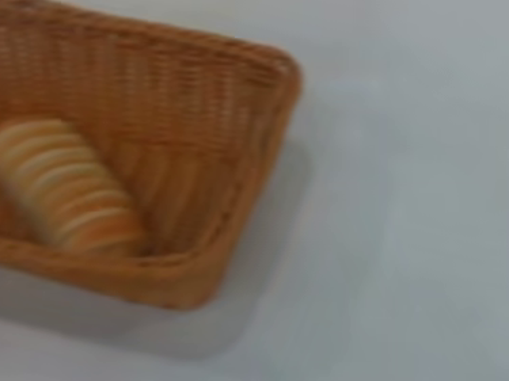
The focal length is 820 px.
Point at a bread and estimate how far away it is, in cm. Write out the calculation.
Position in the image: (79, 209)
Endpoints: (29, 219), (104, 165)
Apparent size = sqrt((104 - 29)**2 + (219 - 165)**2) = 92 px
Physical size ~ 5.9 cm
Depth = focal length * physical size / apparent size = 820 * 5.9 / 92 = 52.6 cm
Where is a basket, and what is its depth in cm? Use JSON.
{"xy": [183, 110], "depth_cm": 59.2}
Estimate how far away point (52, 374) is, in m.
0.512
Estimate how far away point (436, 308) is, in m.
0.543
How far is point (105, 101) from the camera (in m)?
0.603
